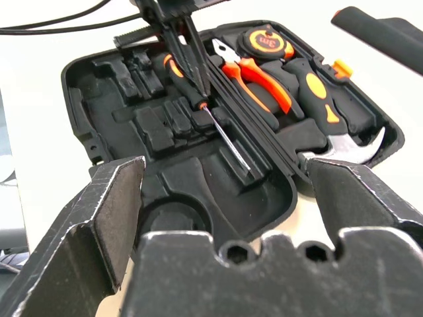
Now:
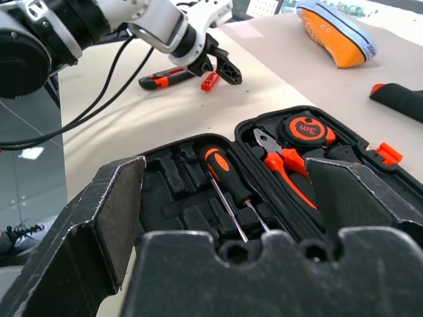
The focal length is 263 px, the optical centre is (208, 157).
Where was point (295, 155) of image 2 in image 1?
[253, 65]
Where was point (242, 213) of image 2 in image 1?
[197, 115]
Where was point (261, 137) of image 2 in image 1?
[220, 47]
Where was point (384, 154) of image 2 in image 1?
[337, 69]
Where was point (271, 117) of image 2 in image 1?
[231, 29]
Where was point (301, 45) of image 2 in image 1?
out of view
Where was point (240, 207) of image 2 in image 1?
[195, 109]
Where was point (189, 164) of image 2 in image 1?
[143, 71]
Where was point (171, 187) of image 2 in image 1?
[123, 92]
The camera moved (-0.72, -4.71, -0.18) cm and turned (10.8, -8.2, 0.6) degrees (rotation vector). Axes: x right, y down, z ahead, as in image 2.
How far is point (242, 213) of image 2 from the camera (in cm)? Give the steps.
Match in image 1: (197, 115)
Lens distortion: small
Corrected for the turn = (197, 115) rotated by (-10.8, 8.2, -0.6) degrees = (235, 165)
Disparity in y = 165 - 213 = -48 px
Pixels from centre = 165 - 157 = 8 px
Depth = (focal length * move down - pixels from centre * move ahead) / disparity = (263 * (-4.71) - 8 * (-0.18)) / (-48) = (-1238.73 - (-1.44)) / (-48) = -1237.29 / (-48) = 25.8 cm
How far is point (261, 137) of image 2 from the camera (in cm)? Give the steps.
Match in image 1: (220, 47)
Lens distortion: small
Corrected for the turn = (220, 47) rotated by (-10.8, 8.2, -0.6) degrees = (256, 100)
Disparity in y = 100 - 137 = -37 px
Pixels from centre = 100 - 157 = -57 px
Depth = (focal length * move down - pixels from centre * move ahead) / disparity = (263 * (-4.71) - (-57) * (-0.18)) / (-37) = (-1238.73 - 10.26) / (-37) = -1248.99 / (-37) = 33.8 cm
